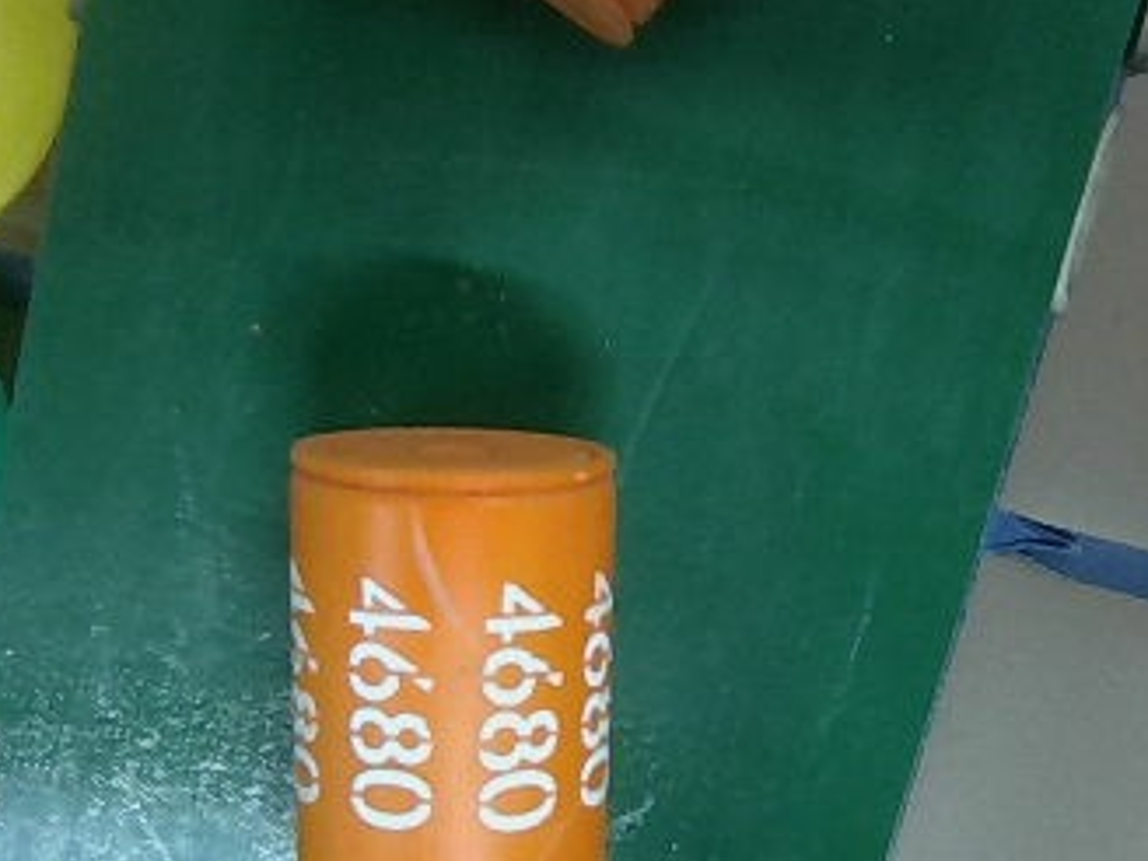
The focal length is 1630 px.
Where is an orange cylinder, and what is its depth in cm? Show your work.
Location: (449, 547)
Endpoints: (295, 726), (610, 726)
Apparent span = 610 - 295 = 315 px
Real span ~ 4.1 cm
Distance from the camera = focal length * real span / apparent span = 1630 * 4.1 / 315 = 21.2 cm
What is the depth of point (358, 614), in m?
0.201
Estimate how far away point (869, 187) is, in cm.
24.5
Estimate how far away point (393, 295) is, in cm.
24.1
